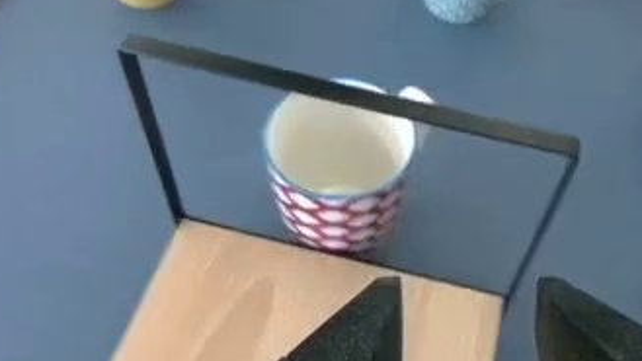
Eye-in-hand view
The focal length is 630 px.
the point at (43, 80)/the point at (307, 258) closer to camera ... The point at (307, 258)
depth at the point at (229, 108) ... 0.317 m
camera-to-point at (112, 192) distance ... 0.455 m
